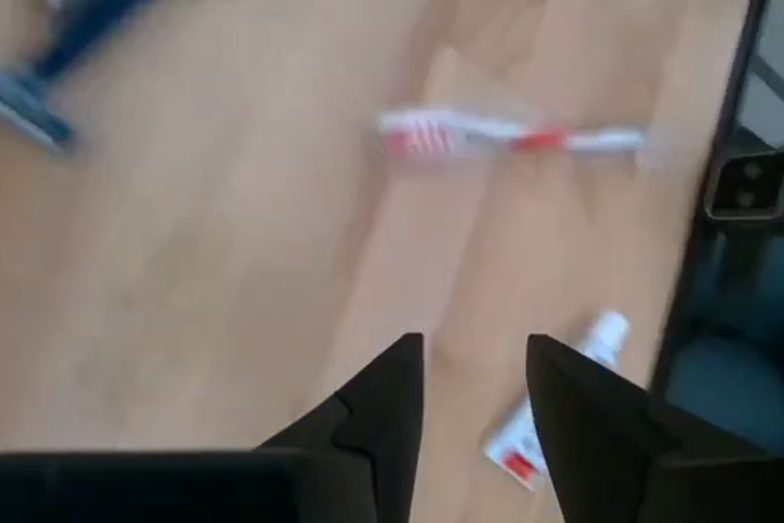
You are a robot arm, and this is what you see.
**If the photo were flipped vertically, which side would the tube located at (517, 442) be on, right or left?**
right

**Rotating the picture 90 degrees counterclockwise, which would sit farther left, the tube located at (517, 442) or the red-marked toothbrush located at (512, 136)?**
the red-marked toothbrush

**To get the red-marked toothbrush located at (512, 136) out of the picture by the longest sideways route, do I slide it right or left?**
left

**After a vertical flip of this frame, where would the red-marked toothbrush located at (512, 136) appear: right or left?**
right

